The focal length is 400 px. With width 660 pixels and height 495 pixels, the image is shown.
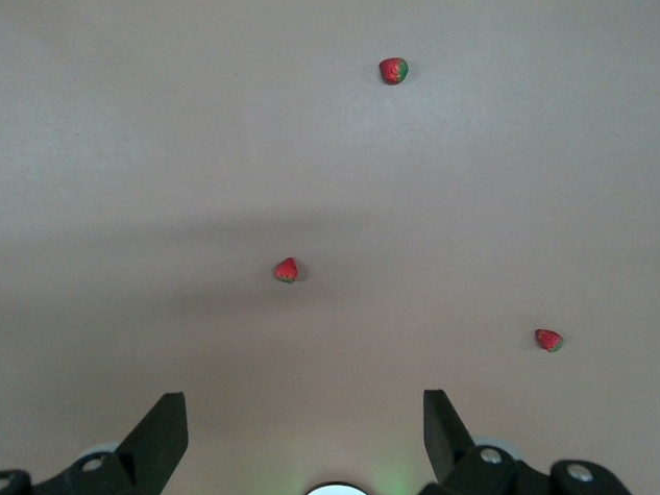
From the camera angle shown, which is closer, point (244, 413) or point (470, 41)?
point (470, 41)

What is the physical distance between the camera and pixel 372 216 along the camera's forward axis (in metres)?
0.59

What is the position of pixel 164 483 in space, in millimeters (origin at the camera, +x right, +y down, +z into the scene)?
(-53, 76, 128)

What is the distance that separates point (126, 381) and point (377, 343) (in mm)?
422

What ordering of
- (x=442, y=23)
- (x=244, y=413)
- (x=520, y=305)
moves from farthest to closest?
(x=244, y=413) → (x=520, y=305) → (x=442, y=23)

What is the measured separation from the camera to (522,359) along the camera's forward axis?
24.89 inches

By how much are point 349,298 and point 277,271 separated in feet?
0.39

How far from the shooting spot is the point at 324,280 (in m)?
0.62

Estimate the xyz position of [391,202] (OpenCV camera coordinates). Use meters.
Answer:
(0.089, -0.065, 0.585)

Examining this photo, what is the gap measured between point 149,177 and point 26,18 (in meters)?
0.26

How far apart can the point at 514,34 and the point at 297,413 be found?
0.65m

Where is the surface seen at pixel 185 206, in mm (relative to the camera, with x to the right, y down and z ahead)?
(-215, -60, 598)

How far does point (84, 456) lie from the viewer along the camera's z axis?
10.5cm

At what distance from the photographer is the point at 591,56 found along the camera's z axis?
1.729 ft

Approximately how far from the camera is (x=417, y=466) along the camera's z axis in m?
0.69

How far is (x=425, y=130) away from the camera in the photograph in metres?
0.56

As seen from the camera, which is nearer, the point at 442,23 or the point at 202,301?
the point at 442,23

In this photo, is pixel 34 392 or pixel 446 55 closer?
pixel 446 55

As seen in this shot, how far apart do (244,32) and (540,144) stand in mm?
433

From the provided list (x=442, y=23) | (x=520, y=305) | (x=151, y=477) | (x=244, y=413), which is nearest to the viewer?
(x=151, y=477)

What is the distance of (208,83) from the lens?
55.7 cm

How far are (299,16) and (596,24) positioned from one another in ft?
1.27

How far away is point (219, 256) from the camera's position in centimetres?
61.4
